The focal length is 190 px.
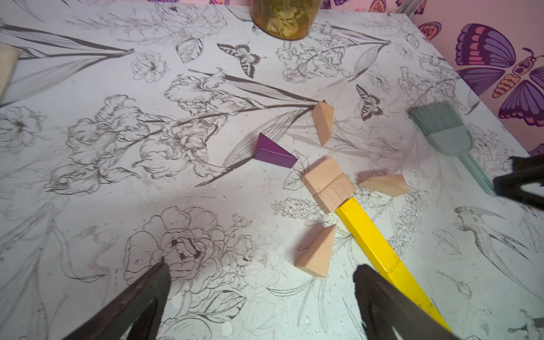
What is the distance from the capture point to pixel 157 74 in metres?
0.305

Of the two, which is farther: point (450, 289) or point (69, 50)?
point (69, 50)

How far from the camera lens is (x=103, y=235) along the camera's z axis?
0.203 m

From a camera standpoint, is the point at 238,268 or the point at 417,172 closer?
the point at 238,268

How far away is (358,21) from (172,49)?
1.628 feet

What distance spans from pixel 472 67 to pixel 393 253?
2.037ft

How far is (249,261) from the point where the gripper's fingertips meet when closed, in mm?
140

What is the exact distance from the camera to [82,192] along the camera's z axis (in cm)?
21.5

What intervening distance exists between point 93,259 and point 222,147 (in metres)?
0.181

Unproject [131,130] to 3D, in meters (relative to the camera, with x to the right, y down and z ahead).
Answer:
(-0.177, -0.046, 0.258)

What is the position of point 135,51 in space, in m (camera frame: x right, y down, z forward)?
(-0.210, -0.178, 0.314)

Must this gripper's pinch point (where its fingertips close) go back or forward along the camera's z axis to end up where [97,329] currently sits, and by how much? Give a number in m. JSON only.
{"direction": "back", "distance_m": 0.037}

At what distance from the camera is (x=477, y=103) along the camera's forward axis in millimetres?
483

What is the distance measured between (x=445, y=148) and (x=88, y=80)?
62.4cm

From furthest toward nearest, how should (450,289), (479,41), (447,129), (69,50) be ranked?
1. (479,41)
2. (447,129)
3. (69,50)
4. (450,289)

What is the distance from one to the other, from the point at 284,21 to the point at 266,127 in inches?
9.26

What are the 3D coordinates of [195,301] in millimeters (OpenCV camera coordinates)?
(-69, 131, 197)

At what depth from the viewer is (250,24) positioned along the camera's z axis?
411 mm

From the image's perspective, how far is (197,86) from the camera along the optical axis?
1.021 feet

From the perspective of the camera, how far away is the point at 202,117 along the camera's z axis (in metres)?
0.290

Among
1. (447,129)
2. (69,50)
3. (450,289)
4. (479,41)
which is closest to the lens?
(450,289)

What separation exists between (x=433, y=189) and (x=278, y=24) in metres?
0.414

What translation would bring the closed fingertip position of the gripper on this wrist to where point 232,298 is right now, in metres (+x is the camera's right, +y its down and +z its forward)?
(-0.033, 0.083, 0.110)

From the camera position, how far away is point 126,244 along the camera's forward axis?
0.670 feet

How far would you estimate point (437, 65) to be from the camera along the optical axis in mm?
521

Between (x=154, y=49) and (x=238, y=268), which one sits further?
(x=154, y=49)

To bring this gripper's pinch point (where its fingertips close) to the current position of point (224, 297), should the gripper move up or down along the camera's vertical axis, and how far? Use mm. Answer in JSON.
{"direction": "down", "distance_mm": 81}
